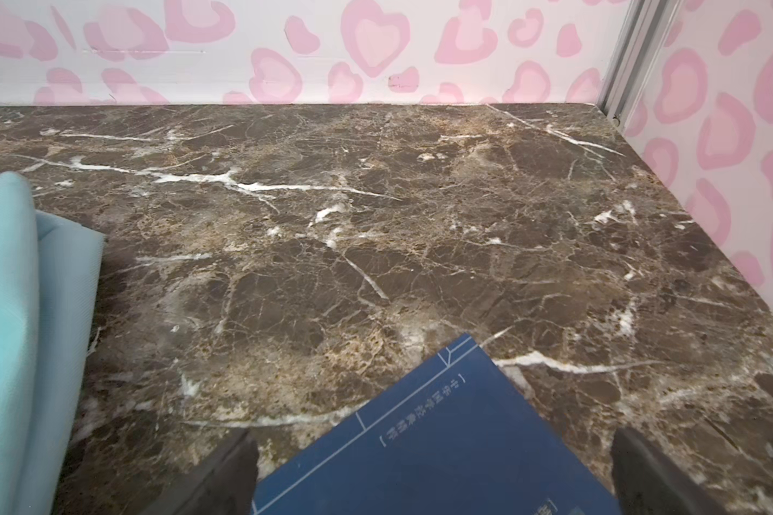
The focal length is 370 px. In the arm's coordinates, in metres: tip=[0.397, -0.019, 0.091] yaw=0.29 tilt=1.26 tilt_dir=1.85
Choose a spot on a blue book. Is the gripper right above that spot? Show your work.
Blue book: pixel (478, 489)
Going straight down, the gripper lands at: (422, 497)
Error right in the image ≈ 0.024 m
Error up in the image ≈ 0.002 m
Image right, in the arm's axes = (cos(yaw), sin(yaw)) = (cos(0.29), sin(0.29)) = (0.958, 0.286)
Image up, in the arm's axes = (-sin(yaw), cos(yaw)) = (-0.286, 0.958)
Move = error right * image right + error up * image up = 0.024 * (0.958, 0.286) + 0.002 * (-0.286, 0.958) = (0.022, 0.009) m
Target = tip + move = (0.397, -0.019) + (0.022, 0.009) = (0.419, -0.010) m
Length of the move = sqrt(0.022^2 + 0.009^2) = 0.024 m
Lined up (within 0.02 m)? 0.024 >= 0.02, so no
